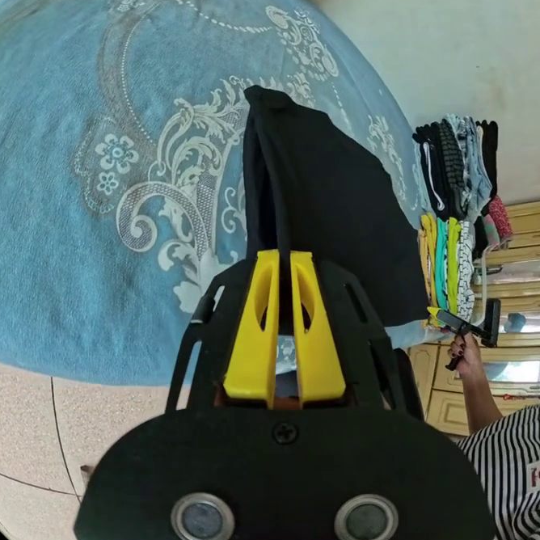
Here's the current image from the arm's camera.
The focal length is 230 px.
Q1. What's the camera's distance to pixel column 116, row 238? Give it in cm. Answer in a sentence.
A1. Pixel column 116, row 238 lies at roughly 21.0 centimeters from the camera.

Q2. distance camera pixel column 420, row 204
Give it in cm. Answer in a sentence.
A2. The range from the camera to pixel column 420, row 204 is 98.3 centimeters.

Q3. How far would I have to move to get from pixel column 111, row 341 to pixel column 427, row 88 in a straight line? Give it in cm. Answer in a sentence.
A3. In the real scene, pixel column 111, row 341 and pixel column 427, row 88 are separated by 158.1 centimeters, point to point.

